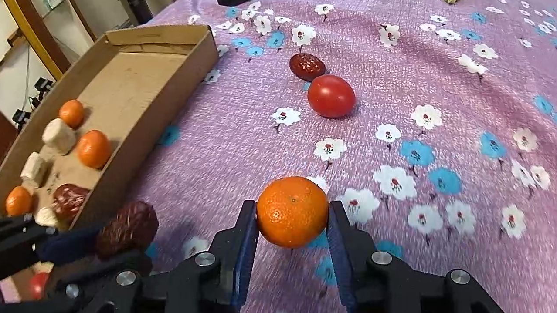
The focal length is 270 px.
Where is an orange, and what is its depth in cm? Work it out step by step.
Location: (292, 205)
Edge pixels: (292, 176), (292, 248)
Size in the image = 248 − 176 = 72 px
Real size ≈ 3.1 cm
Depth = focal length × real size / size in the image = 270 × 3.1 / 72 = 11.6 cm
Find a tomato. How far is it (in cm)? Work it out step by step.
Location: (331, 95)
Edge pixels: (307, 96), (354, 96)
Size in the image = 354 − 307 = 47 px
Real size ≈ 3.3 cm
Depth = focal length × real size / size in the image = 270 × 3.3 / 47 = 19.0 cm
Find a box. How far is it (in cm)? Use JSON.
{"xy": [137, 78], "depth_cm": 26.7}
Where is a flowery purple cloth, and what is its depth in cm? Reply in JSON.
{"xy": [483, 148], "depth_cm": 14.4}
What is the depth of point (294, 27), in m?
0.24
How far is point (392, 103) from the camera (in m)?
0.19
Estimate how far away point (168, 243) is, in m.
0.15
